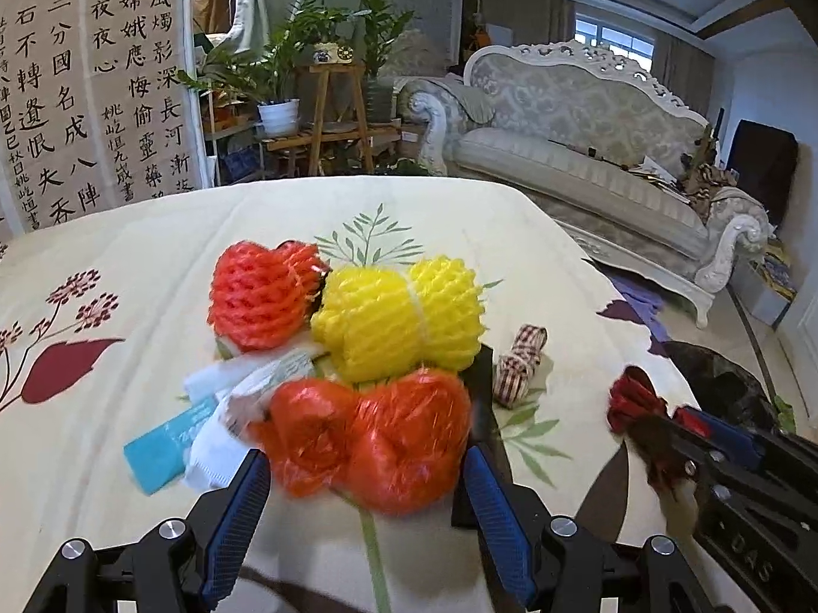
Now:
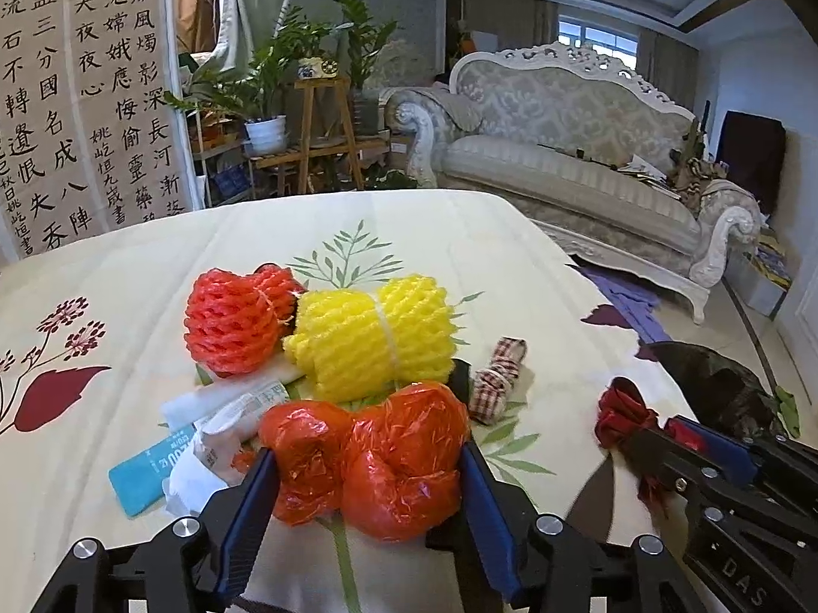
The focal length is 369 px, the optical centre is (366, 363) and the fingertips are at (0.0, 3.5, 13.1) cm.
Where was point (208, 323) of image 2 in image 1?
[237, 295]
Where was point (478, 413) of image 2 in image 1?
[501, 396]
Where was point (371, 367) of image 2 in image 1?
[402, 344]
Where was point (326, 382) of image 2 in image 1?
[356, 357]
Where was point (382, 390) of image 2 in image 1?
[408, 369]
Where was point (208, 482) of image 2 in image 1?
[234, 449]
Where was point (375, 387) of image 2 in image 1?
[402, 365]
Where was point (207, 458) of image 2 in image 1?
[231, 428]
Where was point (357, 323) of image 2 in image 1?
[390, 300]
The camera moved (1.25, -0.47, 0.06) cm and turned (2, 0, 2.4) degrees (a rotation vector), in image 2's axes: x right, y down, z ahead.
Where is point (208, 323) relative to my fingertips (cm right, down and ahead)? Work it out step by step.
Same point in image 1: (237, 295)
Lens distortion: too large to triangulate
Depth ≈ 15.2 cm
Right of the camera ≈ -7.0 cm
Down from the camera ≈ -1.8 cm
From the fingertips = (right, down, depth) - fingertips = (-7.0, -1.8, 15.2) - (0.0, 3.5, 13.1) = (-7.0, -5.3, 2.1) cm
Between the fingers? no
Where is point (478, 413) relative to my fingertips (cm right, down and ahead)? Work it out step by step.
Same point in image 1: (501, 396)
Lens distortion: too large to triangulate
Depth ≈ 16.1 cm
Right of the camera ≈ 5.1 cm
Down from the camera ≈ 2.2 cm
From the fingertips = (right, down, depth) - fingertips = (5.1, 2.2, 16.1) - (0.0, 3.5, 13.1) = (5.1, -1.3, 3.0) cm
Between the fingers? no
